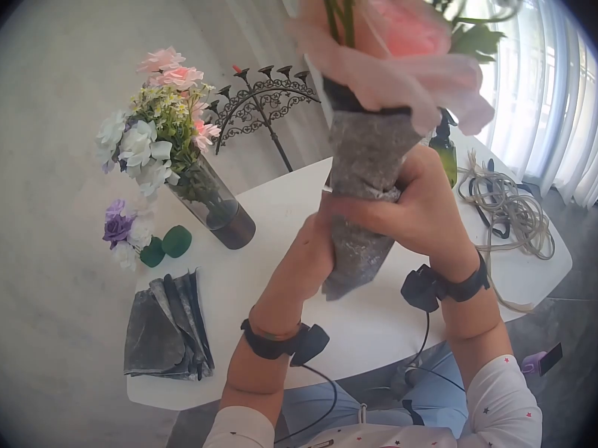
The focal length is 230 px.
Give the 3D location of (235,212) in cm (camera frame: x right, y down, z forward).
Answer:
(-14.3, -2.7, 50.8)

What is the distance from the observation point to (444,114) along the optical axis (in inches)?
13.08

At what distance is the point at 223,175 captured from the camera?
1.157 metres

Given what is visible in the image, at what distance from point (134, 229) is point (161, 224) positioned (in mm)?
165

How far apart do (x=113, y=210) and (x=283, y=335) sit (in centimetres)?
59.7

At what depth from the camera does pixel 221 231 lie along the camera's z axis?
1.687 feet

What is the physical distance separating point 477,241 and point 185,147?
22.64 inches

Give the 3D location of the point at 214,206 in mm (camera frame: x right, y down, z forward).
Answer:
(-193, -41, 499)

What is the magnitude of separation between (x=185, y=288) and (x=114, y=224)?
0.835ft

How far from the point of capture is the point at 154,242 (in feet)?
2.047

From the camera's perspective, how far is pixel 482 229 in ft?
1.196

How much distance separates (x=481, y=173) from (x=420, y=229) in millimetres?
486

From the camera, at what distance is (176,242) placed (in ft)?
2.031

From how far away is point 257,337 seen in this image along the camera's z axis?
0.770 ft

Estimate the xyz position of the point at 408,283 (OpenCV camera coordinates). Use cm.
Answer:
(11.3, 6.0, 21.0)

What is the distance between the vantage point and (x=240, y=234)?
527mm

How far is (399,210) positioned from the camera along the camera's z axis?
132 mm
